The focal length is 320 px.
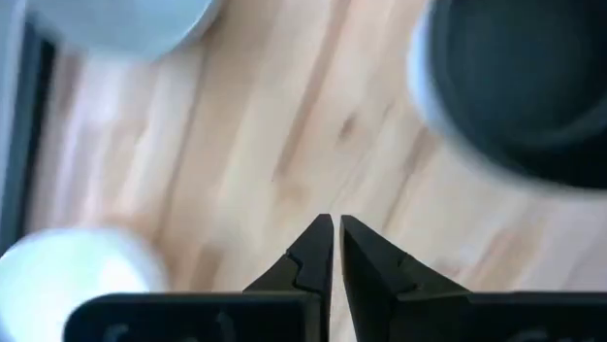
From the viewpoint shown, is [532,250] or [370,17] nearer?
[370,17]

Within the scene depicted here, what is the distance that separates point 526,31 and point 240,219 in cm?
27.7

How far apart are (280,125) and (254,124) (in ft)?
0.081

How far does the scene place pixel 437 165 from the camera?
288mm

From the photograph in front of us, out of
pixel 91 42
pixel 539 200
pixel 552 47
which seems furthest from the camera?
pixel 539 200

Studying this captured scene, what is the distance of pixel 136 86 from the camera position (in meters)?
0.295

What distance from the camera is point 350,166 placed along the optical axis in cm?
29.5

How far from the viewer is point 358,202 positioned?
11.90 inches

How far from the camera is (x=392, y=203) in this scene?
0.300 m

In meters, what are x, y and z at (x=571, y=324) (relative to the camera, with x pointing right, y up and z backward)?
(0.030, -0.017, -0.035)

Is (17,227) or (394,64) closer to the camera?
(394,64)

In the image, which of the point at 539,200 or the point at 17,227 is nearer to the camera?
the point at 539,200

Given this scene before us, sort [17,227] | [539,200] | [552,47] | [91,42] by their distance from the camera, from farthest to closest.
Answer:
[17,227], [539,200], [91,42], [552,47]

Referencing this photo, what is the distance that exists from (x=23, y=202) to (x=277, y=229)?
0.268 meters

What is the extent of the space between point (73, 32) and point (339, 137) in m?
0.227

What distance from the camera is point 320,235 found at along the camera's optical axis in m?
0.085

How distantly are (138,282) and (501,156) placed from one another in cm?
35.9

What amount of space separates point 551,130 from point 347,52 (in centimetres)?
16.3

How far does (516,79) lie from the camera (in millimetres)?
208

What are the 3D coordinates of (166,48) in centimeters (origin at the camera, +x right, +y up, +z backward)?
(-10.2, 9.1, -23.4)

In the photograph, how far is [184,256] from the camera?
0.331m

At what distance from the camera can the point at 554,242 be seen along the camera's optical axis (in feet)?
0.968

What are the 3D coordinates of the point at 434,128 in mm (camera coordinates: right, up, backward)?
(118, 38, -281)
